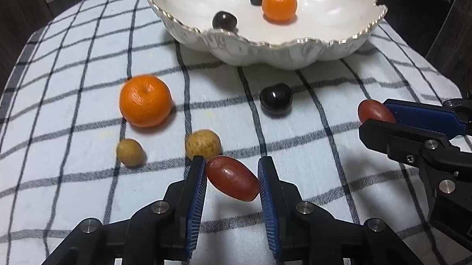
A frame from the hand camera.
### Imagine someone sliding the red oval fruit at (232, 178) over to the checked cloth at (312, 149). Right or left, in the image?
right

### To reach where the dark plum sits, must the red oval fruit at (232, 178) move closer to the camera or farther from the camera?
farther

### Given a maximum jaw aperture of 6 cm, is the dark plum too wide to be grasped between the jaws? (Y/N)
N

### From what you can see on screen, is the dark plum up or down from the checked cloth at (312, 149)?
up

